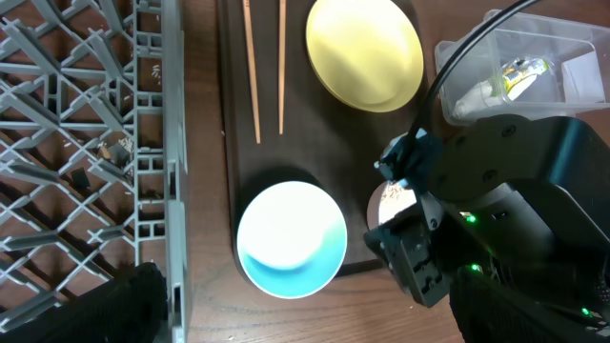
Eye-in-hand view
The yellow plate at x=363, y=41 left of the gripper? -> No.
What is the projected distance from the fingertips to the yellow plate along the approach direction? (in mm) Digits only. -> 409
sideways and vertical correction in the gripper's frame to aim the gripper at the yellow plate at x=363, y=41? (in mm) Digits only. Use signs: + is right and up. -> 80, 45
